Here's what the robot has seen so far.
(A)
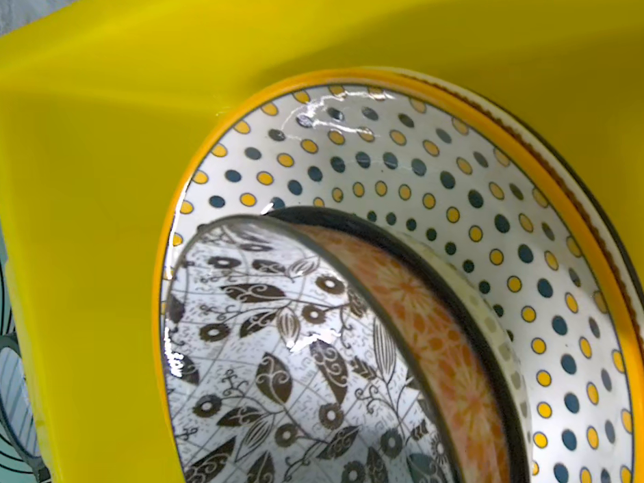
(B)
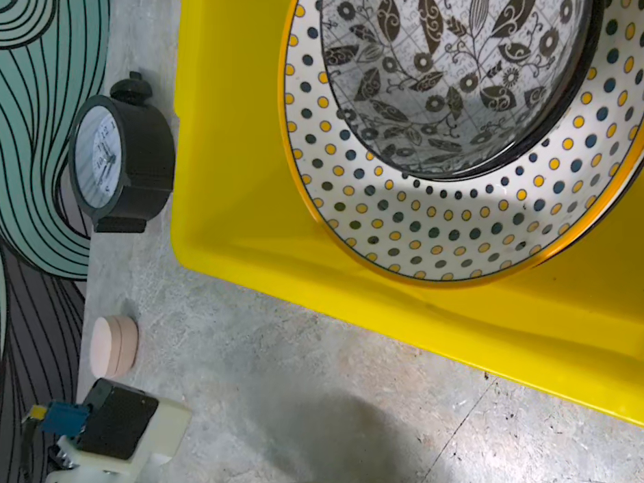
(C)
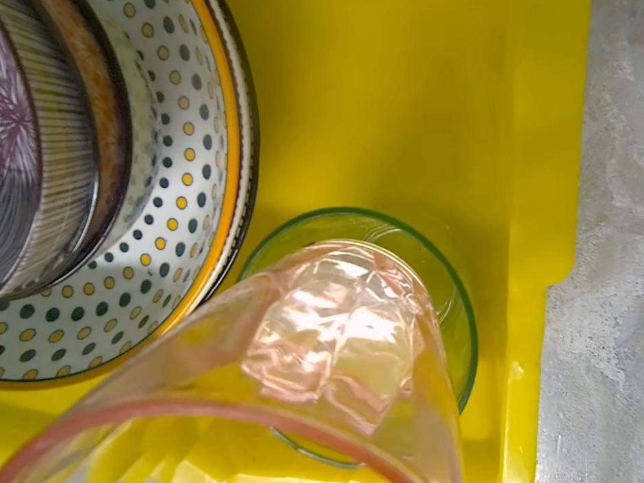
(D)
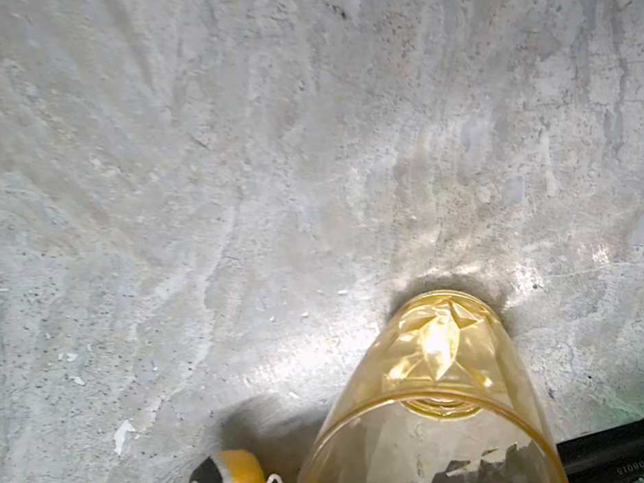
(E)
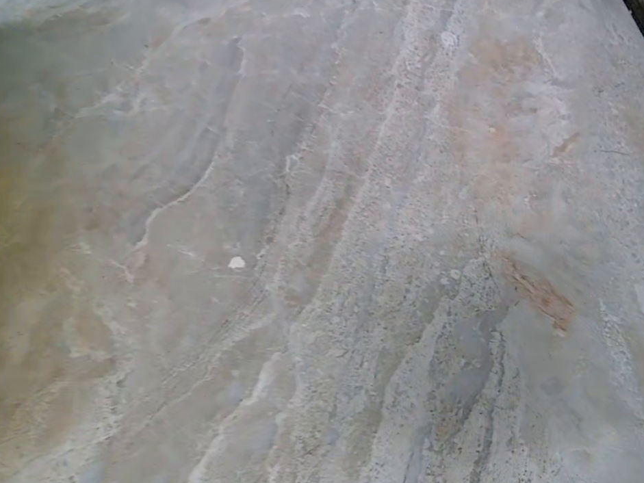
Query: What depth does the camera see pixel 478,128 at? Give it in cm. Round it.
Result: About 30 cm.
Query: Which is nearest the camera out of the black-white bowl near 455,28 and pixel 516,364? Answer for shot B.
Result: The nearer one is pixel 516,364.
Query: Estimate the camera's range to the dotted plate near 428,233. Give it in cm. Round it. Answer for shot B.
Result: I'd estimate 24 cm.
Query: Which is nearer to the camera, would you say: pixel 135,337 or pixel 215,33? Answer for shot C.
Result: Looks like pixel 215,33.
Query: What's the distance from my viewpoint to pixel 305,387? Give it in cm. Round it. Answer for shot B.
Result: Maybe 37 cm.
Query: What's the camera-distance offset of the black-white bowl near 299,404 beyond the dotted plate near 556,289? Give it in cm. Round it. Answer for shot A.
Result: The black-white bowl near 299,404 is 3 cm farther back.
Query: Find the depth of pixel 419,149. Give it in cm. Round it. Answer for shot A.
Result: About 15 cm.
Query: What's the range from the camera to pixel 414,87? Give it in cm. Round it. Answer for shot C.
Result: Estimated at 22 cm.
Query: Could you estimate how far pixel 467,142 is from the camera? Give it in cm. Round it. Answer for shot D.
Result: It's roughly 19 cm from the lens.
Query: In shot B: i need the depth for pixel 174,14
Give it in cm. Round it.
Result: Approximately 49 cm.
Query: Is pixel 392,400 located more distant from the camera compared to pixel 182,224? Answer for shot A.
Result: no
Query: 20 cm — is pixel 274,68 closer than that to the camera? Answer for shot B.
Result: no
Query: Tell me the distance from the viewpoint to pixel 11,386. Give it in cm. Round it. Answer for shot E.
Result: Approximately 27 cm.
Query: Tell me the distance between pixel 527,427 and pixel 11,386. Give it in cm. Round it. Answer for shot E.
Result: It comes to 25 cm.
